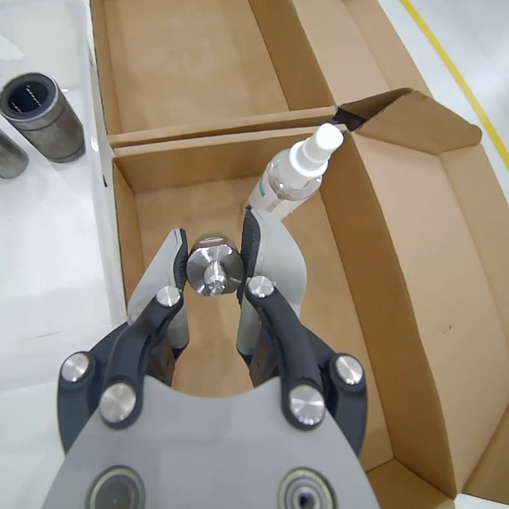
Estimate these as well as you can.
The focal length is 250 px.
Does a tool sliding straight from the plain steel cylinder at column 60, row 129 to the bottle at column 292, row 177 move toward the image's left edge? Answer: No.
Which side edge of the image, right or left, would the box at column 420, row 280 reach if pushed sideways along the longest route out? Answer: Left.
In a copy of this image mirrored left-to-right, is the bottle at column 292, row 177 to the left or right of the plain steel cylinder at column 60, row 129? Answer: Left.
